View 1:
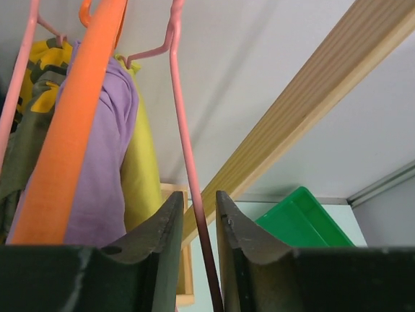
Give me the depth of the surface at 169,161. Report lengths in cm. 57.7
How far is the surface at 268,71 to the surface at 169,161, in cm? 26.8
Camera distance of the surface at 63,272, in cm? 3.2
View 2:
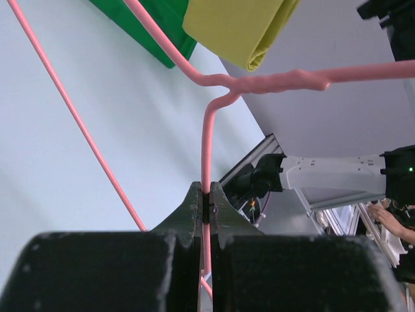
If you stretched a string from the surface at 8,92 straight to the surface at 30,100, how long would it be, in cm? 3.0
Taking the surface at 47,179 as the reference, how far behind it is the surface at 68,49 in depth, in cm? 9.5
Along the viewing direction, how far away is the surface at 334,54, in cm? 70.2
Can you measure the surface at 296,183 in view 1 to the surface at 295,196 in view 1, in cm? 3.9
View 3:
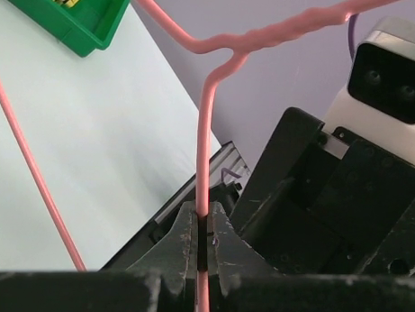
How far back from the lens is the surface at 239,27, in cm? 81.6
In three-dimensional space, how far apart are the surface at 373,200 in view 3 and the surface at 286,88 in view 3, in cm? 67.5
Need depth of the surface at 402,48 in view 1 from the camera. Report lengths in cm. 42.3
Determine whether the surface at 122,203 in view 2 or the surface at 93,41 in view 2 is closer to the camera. surface at 122,203 in view 2
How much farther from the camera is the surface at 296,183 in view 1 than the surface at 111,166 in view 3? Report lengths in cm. 15.8
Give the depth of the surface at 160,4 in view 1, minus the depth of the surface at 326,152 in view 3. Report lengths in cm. 11.0
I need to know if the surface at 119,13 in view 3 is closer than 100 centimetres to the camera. yes
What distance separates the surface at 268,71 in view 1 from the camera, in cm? 42.0
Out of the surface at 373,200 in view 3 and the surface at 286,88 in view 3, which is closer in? surface at 373,200 in view 3
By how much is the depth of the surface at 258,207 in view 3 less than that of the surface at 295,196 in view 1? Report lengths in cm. 54.6
